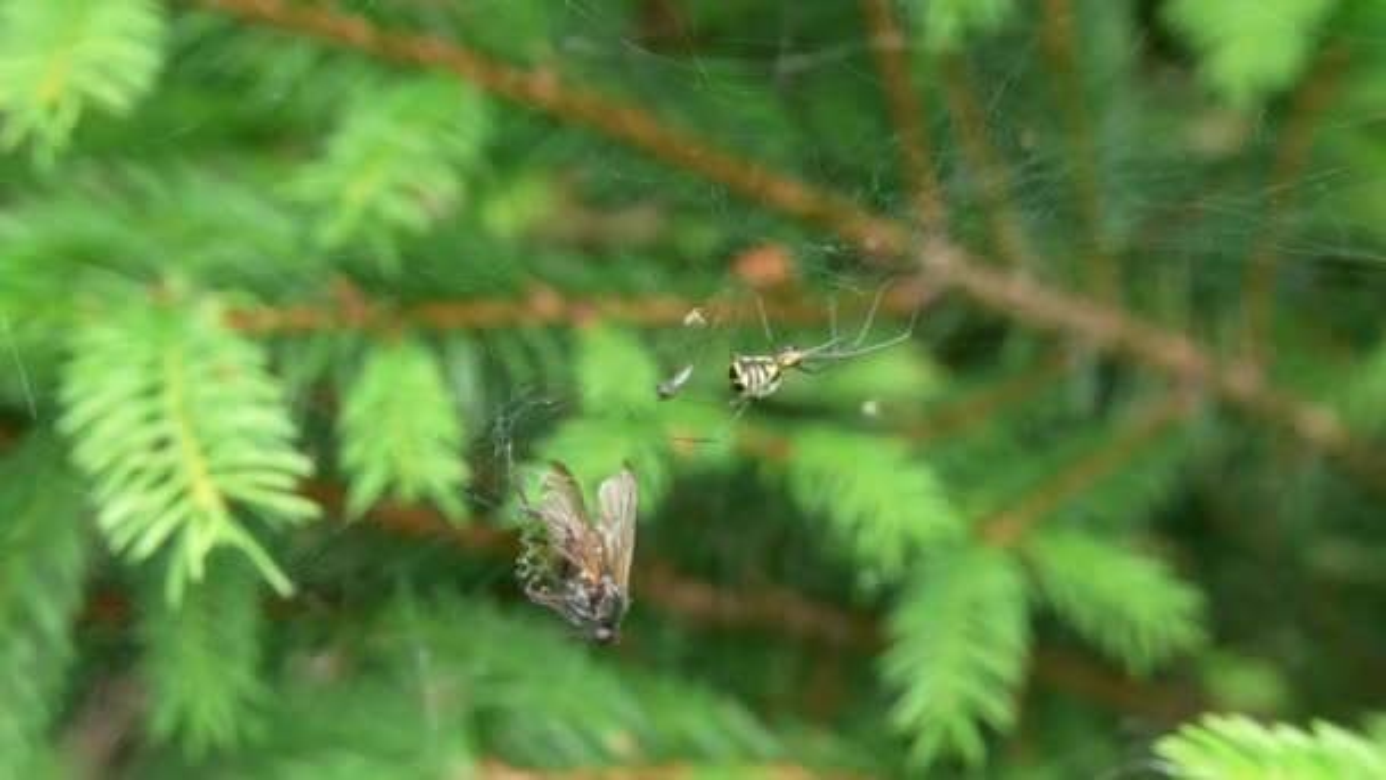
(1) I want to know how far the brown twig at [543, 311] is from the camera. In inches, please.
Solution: 9.6
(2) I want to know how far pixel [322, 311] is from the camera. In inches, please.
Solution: 9.2
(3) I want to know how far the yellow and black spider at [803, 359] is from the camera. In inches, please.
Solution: 9.4
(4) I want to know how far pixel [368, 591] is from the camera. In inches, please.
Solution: 10.0
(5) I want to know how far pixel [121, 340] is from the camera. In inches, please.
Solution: 8.6
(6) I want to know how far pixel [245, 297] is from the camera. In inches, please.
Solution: 9.1
